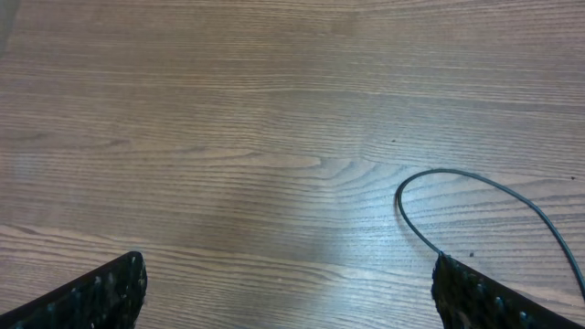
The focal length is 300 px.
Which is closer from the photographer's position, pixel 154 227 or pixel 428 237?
pixel 428 237

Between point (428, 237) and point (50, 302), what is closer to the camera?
point (50, 302)

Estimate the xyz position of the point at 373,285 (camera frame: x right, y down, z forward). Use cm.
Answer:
(8.8, 13.3, 32.7)

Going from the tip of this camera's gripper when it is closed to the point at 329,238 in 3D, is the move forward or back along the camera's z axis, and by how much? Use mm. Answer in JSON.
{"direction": "forward", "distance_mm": 246}

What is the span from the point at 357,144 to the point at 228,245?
0.643 ft

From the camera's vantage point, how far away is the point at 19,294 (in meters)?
0.35

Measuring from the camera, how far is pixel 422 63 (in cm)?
38.1

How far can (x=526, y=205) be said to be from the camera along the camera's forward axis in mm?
335

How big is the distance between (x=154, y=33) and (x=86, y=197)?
242mm

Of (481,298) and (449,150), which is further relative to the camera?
(449,150)

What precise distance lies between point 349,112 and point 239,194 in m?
0.17

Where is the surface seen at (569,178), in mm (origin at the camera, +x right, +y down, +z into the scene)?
(316, 16, 338)

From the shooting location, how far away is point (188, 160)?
37.4cm

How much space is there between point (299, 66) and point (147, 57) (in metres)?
0.21

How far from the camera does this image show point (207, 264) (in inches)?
13.56

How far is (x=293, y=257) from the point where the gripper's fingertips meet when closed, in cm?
25.5

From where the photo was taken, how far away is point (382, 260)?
333mm

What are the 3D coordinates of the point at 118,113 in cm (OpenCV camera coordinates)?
(-23.4, -6.9, 39.5)

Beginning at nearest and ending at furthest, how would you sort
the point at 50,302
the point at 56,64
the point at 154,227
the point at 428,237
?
the point at 50,302 → the point at 428,237 → the point at 154,227 → the point at 56,64

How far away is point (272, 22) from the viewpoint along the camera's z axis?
0.41 meters

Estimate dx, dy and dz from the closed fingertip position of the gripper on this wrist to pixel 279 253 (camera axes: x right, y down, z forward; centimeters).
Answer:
(-1.5, 6.8, 24.7)

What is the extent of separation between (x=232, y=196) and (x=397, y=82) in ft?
0.82

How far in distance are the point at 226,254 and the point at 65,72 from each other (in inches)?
13.61

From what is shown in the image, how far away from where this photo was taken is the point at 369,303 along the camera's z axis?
0.32 meters

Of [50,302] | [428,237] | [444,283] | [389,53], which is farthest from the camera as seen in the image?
[389,53]

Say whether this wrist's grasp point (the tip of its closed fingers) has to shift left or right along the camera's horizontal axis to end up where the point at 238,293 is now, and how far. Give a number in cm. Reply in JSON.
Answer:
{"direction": "left", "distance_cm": 6.2}

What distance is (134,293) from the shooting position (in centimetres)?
8.9
